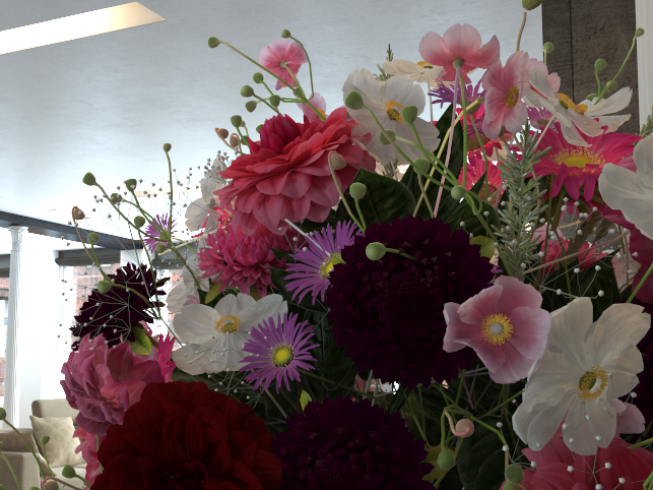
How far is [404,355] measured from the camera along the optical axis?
39 centimetres

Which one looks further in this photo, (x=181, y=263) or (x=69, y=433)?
(x=181, y=263)

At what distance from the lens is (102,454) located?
41cm

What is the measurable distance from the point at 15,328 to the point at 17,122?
182 inches

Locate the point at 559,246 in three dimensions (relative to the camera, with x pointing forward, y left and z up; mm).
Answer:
(673, -169, -1)

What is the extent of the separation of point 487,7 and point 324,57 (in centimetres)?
104

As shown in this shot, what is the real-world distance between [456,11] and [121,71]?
203 centimetres

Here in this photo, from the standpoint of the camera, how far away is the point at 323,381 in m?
0.54

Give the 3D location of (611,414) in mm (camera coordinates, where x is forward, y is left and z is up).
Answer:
(380, -117, -70)

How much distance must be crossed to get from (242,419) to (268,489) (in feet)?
0.12

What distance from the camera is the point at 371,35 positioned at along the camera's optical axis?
4817 mm

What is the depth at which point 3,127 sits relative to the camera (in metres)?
6.54

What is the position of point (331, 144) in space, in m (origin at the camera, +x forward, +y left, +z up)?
(0.51, 0.00, 0.06)

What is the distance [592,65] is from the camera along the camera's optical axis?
341 centimetres

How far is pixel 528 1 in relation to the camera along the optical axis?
45cm

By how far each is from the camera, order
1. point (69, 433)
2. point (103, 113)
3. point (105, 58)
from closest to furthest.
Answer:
1. point (105, 58)
2. point (103, 113)
3. point (69, 433)

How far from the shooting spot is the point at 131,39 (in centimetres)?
480

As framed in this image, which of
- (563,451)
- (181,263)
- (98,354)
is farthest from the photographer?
(181,263)

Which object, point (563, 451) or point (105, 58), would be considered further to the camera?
point (105, 58)

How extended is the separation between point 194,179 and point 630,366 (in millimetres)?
8200

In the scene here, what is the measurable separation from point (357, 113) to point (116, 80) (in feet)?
17.2

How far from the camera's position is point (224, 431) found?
395 millimetres

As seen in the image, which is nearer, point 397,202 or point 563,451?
point 563,451
